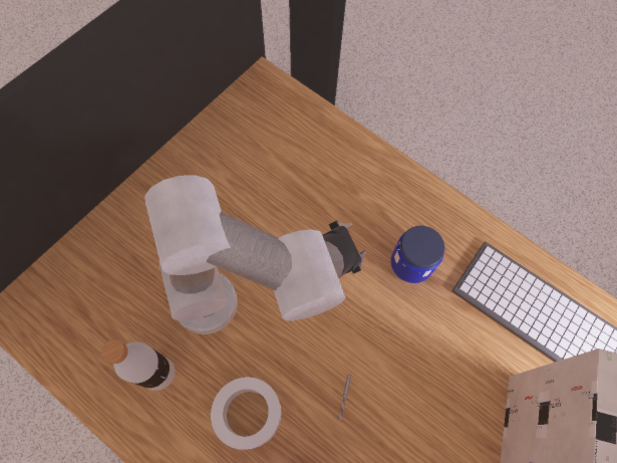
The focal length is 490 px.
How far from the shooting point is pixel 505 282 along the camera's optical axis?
3.112ft

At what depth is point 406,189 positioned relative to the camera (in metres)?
1.05

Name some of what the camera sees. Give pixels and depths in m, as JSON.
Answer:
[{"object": "keyboard", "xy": [558, 322], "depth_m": 0.921}, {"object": "box", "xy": [577, 432], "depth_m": 0.619}, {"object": "jar", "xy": [417, 254], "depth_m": 0.885}]

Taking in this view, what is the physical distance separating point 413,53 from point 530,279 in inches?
65.28

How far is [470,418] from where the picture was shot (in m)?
0.86

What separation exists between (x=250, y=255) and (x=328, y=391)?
0.38 metres

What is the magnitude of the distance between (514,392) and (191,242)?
634mm

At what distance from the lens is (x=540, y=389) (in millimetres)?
756

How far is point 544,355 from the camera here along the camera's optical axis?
907 millimetres

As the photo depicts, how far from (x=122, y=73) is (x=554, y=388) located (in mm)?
858

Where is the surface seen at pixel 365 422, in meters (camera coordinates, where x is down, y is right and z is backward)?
(0.339, 0.101, -0.858)

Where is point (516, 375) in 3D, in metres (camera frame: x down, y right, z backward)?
(0.259, 0.375, -0.863)

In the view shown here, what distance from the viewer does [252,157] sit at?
1.07 m

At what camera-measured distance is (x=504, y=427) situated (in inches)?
33.66

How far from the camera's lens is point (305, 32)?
72.27 inches
